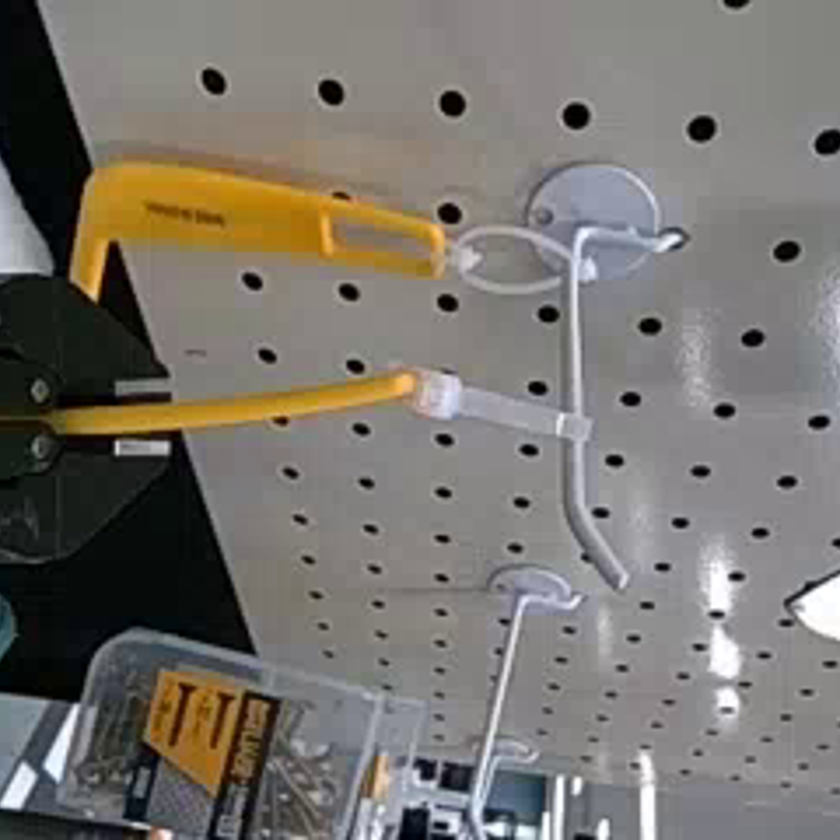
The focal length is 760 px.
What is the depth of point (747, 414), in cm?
23.7
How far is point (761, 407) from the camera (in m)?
0.234
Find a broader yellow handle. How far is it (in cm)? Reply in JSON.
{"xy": [159, 201], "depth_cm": 19.1}
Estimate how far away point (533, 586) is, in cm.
31.6
